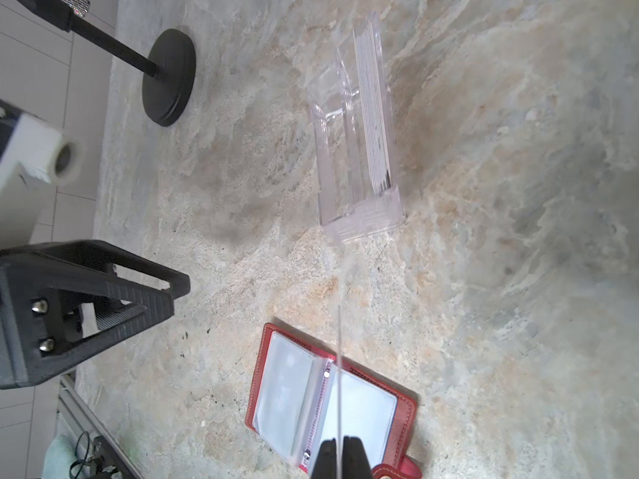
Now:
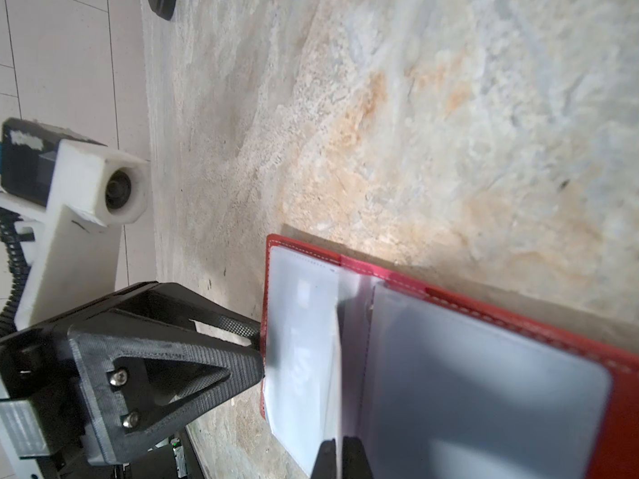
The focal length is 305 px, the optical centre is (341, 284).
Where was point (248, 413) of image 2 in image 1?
[222, 429]
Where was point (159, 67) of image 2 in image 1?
[134, 142]
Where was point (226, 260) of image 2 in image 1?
[212, 324]
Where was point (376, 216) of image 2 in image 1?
[330, 332]
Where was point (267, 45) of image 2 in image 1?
[272, 221]
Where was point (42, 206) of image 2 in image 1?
moved
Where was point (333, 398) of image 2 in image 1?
[302, 411]
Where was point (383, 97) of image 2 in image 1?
[337, 287]
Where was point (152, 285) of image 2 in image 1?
moved
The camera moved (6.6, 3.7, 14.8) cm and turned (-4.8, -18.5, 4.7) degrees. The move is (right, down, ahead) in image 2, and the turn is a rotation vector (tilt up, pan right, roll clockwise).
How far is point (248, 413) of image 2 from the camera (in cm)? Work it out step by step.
In image 1: (222, 429)
Lens distortion: small, but non-square pixels can throw off triangulation
Depth by eye ≈ 23.1 cm
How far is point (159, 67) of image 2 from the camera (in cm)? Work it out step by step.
In image 1: (134, 142)
Lens distortion: small, but non-square pixels can throw off triangulation
Depth by eye ≈ 41.9 cm
